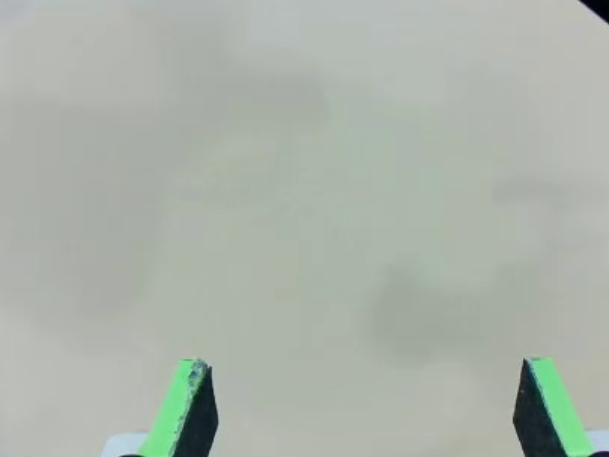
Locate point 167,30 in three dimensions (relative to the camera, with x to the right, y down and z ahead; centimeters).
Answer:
(-10.2, -14.3, 37.2)

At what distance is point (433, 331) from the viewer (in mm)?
345

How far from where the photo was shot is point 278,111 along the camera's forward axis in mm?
364

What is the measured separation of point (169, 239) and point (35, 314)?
111 mm

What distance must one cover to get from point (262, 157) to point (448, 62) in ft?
0.50

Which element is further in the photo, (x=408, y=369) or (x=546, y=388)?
(x=408, y=369)

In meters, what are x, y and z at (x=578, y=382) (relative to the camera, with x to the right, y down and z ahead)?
(0.192, 0.110, 0.340)

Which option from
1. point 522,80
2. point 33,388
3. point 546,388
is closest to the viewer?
point 546,388

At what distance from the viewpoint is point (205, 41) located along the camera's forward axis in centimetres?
37.1

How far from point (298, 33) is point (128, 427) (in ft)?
0.97

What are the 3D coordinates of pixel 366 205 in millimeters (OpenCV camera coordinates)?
(40, -15, 356)

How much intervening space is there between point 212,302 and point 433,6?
0.27m

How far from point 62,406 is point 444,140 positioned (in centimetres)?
32.2

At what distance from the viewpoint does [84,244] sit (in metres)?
0.35

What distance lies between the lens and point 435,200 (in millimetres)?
357

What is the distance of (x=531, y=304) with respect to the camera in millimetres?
348

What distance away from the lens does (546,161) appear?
363 mm

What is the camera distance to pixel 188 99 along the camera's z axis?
0.36 m

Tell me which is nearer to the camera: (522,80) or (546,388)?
(546,388)

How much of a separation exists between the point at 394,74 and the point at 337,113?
51mm

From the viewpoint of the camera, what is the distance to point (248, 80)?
14.46 inches

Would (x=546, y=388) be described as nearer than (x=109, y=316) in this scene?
Yes

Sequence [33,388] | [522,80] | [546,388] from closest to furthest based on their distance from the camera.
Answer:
1. [546,388]
2. [33,388]
3. [522,80]
